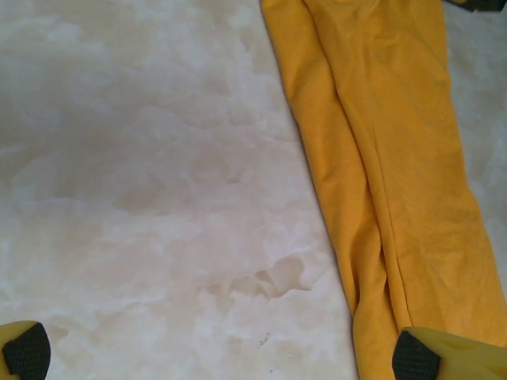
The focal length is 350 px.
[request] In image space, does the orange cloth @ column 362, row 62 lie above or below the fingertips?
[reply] The orange cloth @ column 362, row 62 appears above the fingertips in the image.
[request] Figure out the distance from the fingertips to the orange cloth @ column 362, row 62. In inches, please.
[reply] 11.3 in away.
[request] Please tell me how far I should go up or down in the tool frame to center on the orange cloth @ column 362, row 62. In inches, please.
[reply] The gripper should go 2.4 in up.
